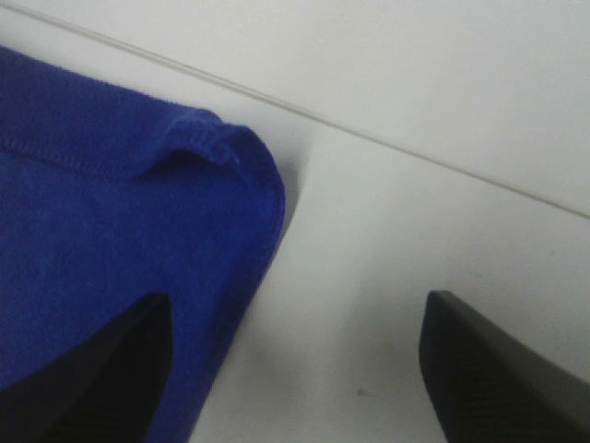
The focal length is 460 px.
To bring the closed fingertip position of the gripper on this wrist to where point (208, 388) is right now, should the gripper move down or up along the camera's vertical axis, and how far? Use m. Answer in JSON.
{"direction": "down", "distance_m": 0.033}

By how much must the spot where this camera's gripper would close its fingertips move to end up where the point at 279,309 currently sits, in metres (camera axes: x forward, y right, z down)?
(0.052, -0.006, 0.008)

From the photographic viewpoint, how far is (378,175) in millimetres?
187

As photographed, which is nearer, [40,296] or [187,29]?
[40,296]

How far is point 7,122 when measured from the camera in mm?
194

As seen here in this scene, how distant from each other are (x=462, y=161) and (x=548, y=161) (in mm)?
34

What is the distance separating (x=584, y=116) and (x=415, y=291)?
103 millimetres

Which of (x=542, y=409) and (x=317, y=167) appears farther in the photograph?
(x=317, y=167)

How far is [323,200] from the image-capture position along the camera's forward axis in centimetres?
18.4

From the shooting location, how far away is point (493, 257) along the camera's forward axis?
177 mm

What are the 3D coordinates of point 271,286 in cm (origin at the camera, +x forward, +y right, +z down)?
(17.5, -0.9, 3.1)

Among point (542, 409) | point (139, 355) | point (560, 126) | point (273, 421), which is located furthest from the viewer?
point (560, 126)

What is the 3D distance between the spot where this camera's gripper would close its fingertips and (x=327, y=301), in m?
0.054

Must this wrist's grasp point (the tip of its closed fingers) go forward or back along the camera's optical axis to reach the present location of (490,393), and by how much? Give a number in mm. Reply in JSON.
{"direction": "back", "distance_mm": 35}

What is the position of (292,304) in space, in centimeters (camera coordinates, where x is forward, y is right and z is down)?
(17.3, -0.1, 3.7)

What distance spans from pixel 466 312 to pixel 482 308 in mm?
75

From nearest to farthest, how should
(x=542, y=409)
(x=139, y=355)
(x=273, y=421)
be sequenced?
(x=542, y=409)
(x=139, y=355)
(x=273, y=421)

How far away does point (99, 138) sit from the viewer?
19.1 cm

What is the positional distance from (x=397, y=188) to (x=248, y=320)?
0.078 metres

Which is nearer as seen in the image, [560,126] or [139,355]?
[139,355]

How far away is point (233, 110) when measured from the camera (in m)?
0.197

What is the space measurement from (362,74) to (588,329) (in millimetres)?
132

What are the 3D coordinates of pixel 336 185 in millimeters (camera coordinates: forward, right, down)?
(186, 17, -8)

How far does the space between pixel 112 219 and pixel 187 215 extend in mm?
29

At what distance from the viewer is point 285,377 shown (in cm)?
16.5

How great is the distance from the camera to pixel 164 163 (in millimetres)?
187

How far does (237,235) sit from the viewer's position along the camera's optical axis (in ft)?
0.586
